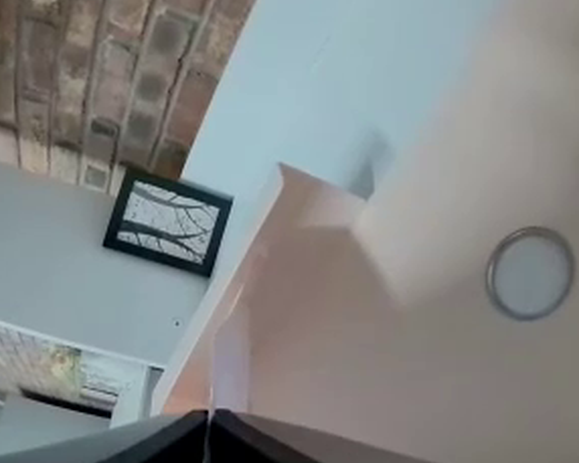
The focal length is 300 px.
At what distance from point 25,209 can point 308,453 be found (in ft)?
1.429

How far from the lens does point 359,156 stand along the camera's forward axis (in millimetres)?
195

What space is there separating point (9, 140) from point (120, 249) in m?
0.309

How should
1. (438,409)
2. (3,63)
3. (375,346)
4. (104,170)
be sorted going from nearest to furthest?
(438,409) → (375,346) → (3,63) → (104,170)

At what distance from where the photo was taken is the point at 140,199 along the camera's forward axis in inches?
14.37

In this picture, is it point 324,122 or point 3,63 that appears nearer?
point 324,122

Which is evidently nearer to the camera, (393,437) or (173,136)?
(393,437)

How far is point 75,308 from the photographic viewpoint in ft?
0.904

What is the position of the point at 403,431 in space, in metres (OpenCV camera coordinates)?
(0.046, 0.073, 0.102)

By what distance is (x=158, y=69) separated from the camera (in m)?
0.362

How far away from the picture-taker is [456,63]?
14.3 cm

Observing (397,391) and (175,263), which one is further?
(175,263)

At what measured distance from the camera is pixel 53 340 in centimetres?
24.5

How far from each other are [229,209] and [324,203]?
0.934ft

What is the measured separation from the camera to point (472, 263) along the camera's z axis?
107mm

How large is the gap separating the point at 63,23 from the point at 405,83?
406 mm

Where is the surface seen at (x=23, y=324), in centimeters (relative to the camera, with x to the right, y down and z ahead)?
(-27.1, 9.3, 22.8)

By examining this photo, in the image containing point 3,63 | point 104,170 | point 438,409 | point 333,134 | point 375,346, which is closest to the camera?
point 438,409

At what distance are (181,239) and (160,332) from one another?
5.07 inches

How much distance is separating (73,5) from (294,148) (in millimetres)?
332

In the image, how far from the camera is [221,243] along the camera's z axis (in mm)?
412

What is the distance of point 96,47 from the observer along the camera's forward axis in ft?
1.055

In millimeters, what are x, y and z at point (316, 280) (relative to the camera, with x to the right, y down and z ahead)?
(16, 27, 175)
